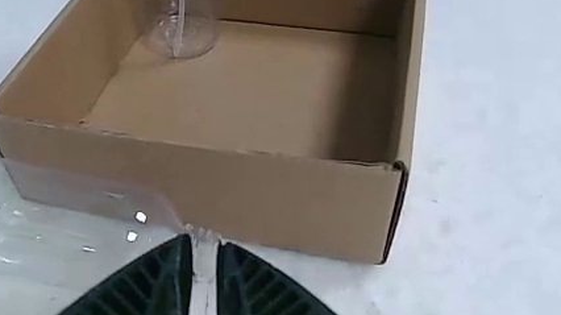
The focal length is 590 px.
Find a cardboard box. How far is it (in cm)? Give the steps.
Position in the image: (191, 182)
Endpoints: (13, 69), (414, 107)
Size in pixels = √((414 - 13)² + (107 - 69)²) = 403 px
Actual size ≈ 16.9 cm
Distance = focal length · actual size / size in pixels = 590 · 16.9 / 403 = 24.7 cm
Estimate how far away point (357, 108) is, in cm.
32.1
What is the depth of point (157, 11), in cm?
36.5
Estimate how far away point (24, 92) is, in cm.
26.5
